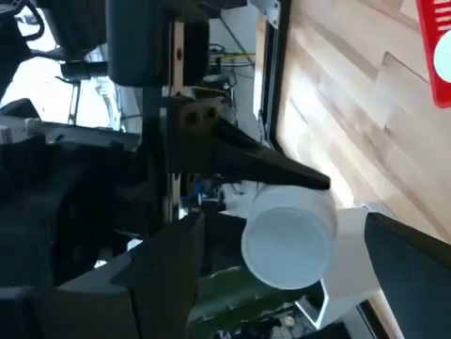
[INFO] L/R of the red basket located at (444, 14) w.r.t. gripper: right
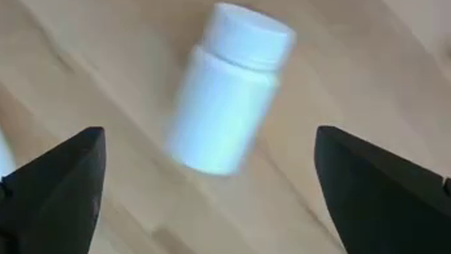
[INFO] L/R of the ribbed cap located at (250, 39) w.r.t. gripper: right
